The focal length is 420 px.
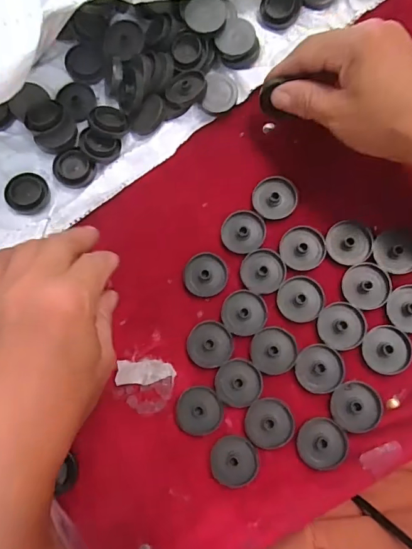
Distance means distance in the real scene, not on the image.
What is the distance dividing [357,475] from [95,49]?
38.1 cm

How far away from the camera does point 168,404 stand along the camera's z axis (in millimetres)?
305

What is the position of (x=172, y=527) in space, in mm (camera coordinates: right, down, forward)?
(-23, 172, 286)

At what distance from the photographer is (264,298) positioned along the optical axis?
308 millimetres

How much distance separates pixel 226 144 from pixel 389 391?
0.720ft

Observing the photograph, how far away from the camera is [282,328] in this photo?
0.993ft

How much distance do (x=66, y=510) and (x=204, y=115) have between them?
0.31 metres

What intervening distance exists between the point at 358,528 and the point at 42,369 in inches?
9.95

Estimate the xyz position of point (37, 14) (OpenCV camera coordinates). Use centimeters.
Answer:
(-9.5, -14.7, 23.8)

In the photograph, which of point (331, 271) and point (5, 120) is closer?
point (331, 271)

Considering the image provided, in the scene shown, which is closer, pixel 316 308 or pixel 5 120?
pixel 316 308

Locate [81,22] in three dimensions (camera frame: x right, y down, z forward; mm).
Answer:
(-102, -207, 346)

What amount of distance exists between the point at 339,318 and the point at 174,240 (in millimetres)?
136

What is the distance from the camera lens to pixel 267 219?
1.047ft

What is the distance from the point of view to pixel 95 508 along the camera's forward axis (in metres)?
0.29

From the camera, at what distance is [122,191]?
0.34 m

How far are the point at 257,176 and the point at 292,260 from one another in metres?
0.07

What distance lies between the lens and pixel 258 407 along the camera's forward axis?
0.967 feet

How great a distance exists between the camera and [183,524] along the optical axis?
0.29 m

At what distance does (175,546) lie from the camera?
0.926 ft
